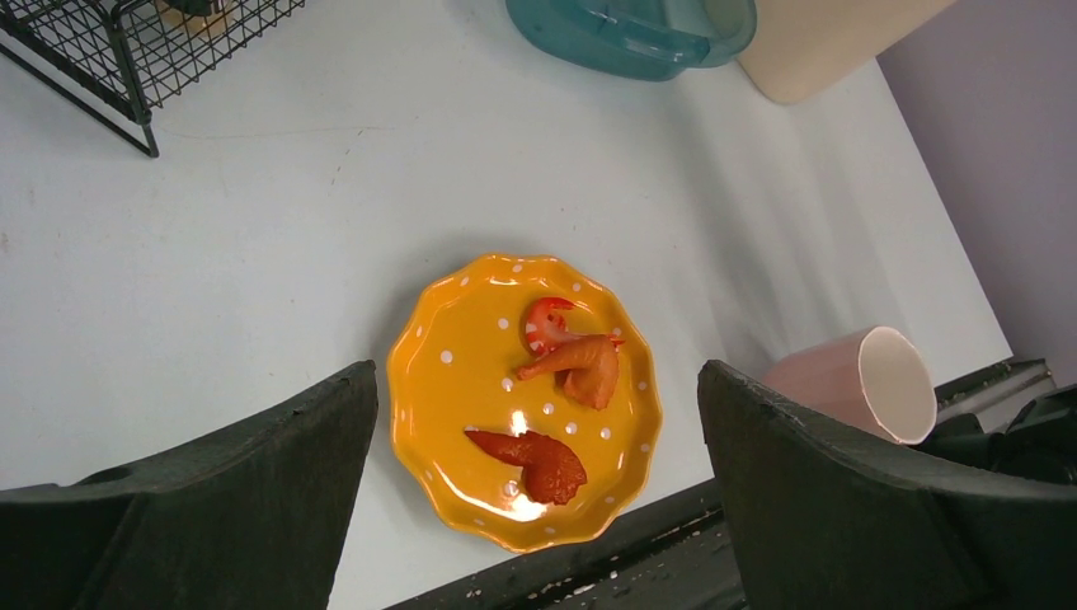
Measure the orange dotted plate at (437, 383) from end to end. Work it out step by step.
True span ≈ 19.4 cm
Edges: (525, 257), (525, 552)
Apparent span = 552 - 257 = 295 px
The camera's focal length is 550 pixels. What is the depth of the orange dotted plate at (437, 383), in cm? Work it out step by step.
Distance = focal length × true span / apparent span = 550 × 19.4 / 295 = 36.2 cm
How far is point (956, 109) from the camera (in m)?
0.727
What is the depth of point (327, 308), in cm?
34.3
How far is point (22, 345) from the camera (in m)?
0.273
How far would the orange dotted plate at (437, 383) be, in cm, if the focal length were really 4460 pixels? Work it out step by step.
Distance = focal length × true span / apparent span = 4460 × 19.4 / 295 = 293.3 cm
